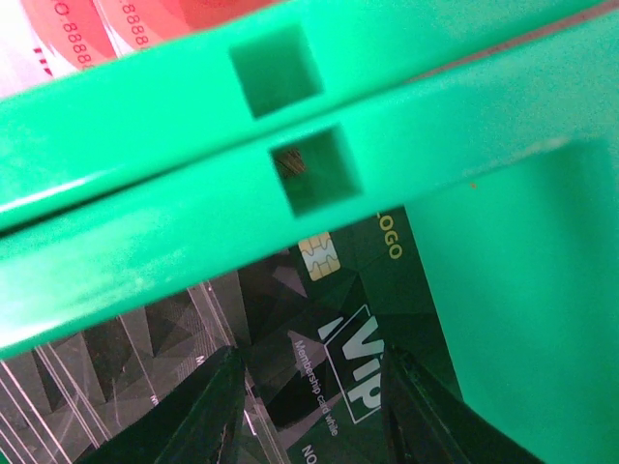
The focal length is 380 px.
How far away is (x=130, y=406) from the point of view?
10.3 cm

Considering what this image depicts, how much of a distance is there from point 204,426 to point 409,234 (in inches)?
2.98

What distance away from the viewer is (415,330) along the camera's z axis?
0.386 ft

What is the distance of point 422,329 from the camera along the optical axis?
0.388 ft

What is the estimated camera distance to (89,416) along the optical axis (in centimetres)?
10.2

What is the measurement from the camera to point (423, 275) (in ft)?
0.380

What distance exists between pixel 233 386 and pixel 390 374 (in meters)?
0.037

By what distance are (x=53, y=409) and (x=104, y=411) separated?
13 millimetres

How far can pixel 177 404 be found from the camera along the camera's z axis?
0.207 ft

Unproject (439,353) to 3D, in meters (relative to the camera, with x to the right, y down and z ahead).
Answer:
(0.042, 0.039, 0.121)

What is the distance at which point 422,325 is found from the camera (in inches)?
4.64

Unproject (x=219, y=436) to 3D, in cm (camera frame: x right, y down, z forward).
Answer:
(-1.9, 4.3, 7.9)

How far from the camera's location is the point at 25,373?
0.322ft

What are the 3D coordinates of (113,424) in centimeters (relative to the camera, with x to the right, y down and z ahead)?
(-5.3, 5.3, 10.3)

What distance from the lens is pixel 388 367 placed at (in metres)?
0.090

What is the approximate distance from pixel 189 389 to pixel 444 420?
0.146 feet
